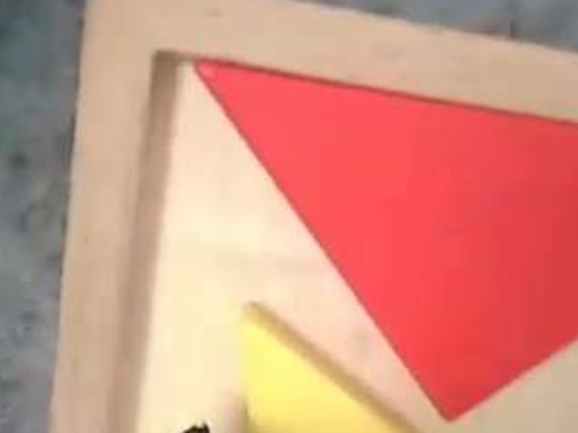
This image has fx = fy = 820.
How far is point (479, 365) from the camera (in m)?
0.137
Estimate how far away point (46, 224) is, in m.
0.127
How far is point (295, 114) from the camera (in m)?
0.121
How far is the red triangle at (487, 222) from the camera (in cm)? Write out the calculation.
Real size ≈ 5.1 cm
Edges: (454, 417), (507, 113)
Size in pixels = sqrt((507 - 454)^2 + (417 - 113)^2) = 309 px
Distance from the camera = focal length * real size / size in pixels = 820 * 5.1 / 309 = 13.5 cm
